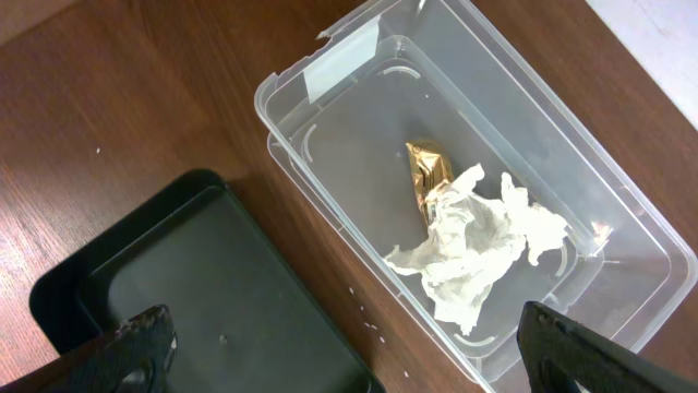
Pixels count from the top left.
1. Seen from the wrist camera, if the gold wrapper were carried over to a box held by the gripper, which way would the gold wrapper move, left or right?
left
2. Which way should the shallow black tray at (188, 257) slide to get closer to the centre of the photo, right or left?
right
